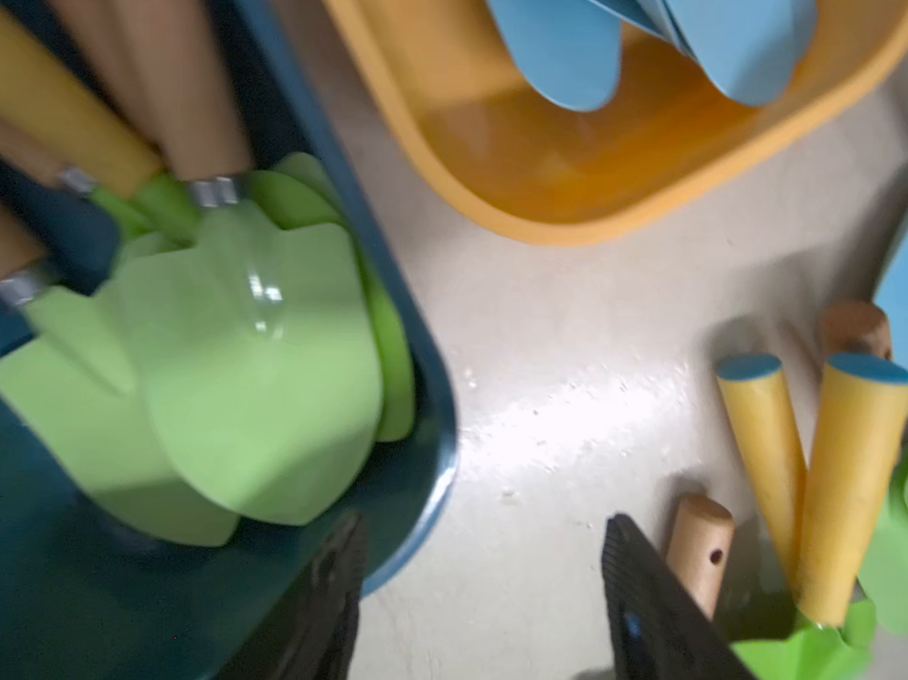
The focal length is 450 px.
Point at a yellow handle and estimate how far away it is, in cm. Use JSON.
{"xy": [867, 387], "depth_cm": 16.1}
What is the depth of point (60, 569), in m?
0.149
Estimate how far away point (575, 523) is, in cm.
20.4
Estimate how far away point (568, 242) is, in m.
0.112
